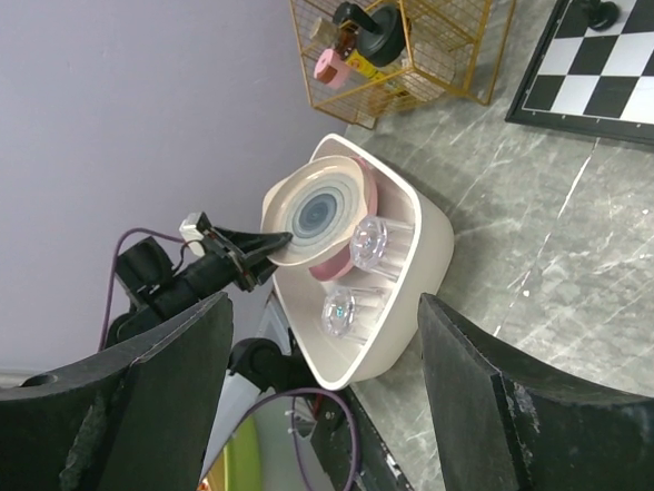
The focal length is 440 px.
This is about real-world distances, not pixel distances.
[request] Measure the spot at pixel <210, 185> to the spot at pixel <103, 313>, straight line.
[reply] ~32 centimetres
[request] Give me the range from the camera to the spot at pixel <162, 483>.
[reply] I'd estimate 9 centimetres.
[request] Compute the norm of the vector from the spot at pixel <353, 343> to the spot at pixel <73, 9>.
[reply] My estimate is 64 centimetres.
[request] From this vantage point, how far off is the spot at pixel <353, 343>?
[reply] Roughly 60 centimetres.
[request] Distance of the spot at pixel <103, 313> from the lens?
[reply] Close to 84 centimetres.
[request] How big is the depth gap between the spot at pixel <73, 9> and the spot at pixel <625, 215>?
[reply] Roughly 31 centimetres farther from the camera.
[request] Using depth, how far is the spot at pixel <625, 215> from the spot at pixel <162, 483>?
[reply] About 38 centimetres apart.
